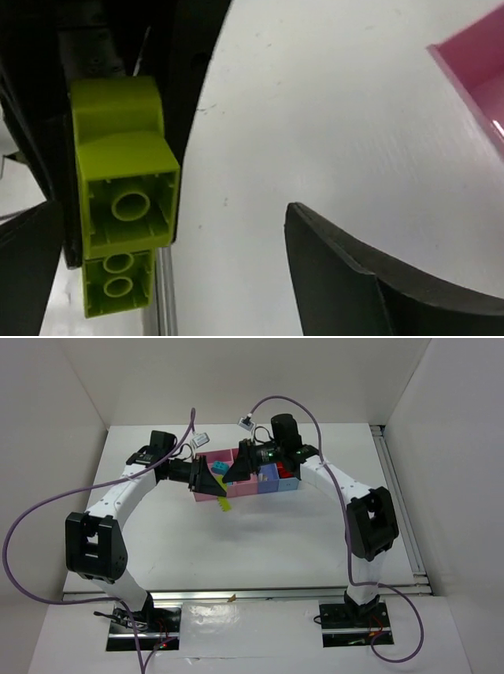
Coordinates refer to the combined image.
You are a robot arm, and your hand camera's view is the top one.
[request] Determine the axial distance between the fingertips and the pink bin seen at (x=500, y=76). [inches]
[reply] About 6.3 inches.
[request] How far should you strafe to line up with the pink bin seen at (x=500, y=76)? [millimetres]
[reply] Right: 222 millimetres.
